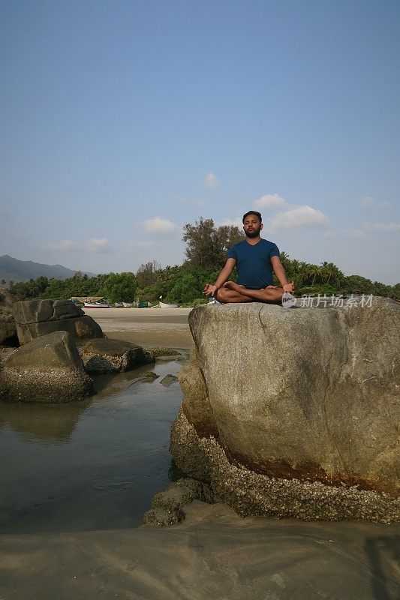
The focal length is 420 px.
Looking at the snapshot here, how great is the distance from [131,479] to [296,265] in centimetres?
5588

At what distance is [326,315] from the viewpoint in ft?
15.3

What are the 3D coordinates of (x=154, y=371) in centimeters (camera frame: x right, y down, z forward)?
(-153, 244, 1427)

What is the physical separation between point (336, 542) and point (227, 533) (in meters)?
1.00

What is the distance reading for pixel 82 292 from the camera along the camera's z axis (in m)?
75.2

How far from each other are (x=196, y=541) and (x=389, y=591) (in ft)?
5.22

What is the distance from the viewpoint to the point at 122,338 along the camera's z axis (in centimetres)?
2236

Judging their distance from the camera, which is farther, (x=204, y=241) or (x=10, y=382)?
(x=204, y=241)

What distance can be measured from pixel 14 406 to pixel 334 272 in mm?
57069

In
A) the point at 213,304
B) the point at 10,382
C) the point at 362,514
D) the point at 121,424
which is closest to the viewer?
the point at 362,514

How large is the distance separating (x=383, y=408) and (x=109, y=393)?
27.1 feet

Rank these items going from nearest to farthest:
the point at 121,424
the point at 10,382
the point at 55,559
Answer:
the point at 55,559, the point at 121,424, the point at 10,382

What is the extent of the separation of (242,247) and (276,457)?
2.64 metres

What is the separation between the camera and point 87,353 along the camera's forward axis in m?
14.3

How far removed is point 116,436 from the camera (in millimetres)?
7898

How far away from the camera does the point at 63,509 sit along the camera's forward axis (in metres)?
5.15

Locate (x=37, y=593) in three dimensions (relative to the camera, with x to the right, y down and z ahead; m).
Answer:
(-1.16, 2.09, 2.97)

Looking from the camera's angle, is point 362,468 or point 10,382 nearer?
point 362,468

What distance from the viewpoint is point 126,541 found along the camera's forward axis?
3752 millimetres

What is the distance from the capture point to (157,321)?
105 ft

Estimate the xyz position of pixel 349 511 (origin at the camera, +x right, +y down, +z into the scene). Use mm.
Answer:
(1532, 2167, 4297)

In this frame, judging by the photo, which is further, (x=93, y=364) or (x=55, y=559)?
(x=93, y=364)

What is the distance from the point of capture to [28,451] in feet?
23.6
